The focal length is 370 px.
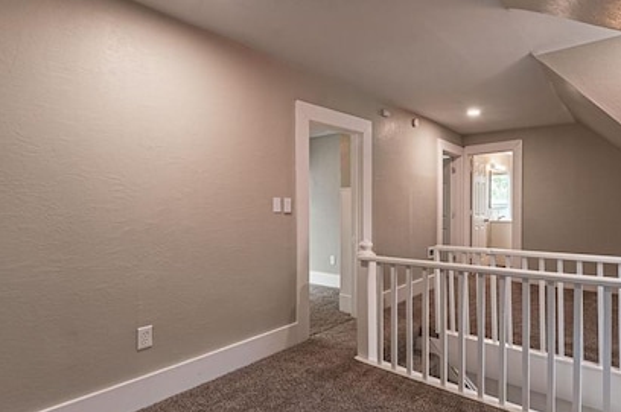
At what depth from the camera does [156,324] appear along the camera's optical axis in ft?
7.43

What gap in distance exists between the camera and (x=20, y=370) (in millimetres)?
1855

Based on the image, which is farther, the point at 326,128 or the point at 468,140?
the point at 468,140

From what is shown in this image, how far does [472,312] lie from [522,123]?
2.56 m

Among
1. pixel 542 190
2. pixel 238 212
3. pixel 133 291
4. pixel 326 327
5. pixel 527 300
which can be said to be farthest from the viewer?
pixel 542 190

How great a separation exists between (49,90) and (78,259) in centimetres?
80

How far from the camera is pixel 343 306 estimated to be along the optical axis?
393 cm

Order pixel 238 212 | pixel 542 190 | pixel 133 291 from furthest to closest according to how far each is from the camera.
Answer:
1. pixel 542 190
2. pixel 238 212
3. pixel 133 291

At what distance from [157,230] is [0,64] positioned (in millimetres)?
985

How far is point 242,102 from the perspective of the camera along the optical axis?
8.63ft

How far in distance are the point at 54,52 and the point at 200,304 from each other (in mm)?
1510

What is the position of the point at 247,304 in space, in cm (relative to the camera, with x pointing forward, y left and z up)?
(267, 40, -68)

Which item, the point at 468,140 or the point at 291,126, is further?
the point at 468,140

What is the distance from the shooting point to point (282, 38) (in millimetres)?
2443

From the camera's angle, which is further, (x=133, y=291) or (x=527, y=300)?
(x=133, y=291)

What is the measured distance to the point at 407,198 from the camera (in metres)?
4.21

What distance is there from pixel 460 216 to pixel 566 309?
2.02 meters

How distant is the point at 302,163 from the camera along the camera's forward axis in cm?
299

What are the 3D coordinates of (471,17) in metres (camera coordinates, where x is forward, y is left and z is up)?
(1.95, -0.91, 1.05)

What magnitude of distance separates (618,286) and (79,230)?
2.58 metres

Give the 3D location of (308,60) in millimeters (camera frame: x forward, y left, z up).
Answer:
(2783, -16, 1084)

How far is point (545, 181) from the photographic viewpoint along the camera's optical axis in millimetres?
4557

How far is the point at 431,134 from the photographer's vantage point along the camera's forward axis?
4594 millimetres
